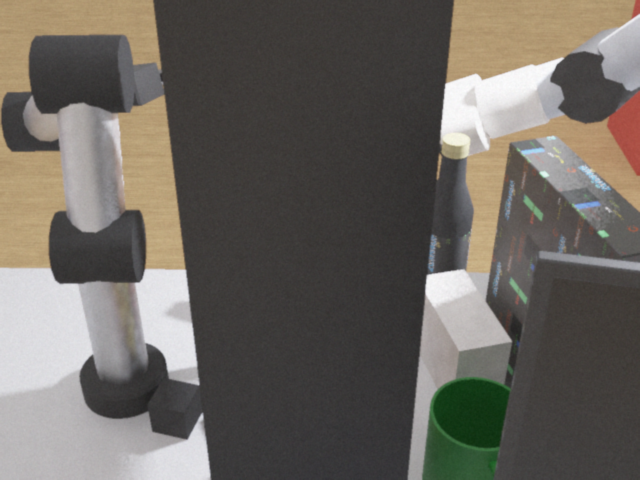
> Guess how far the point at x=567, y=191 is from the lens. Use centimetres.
72.6 centimeters
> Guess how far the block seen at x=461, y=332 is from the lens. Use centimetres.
84.5 centimeters
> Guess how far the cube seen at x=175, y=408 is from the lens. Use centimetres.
82.8 centimeters
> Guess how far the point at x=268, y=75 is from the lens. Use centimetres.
42.7 centimeters
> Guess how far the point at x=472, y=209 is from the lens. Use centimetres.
94.9 centimeters
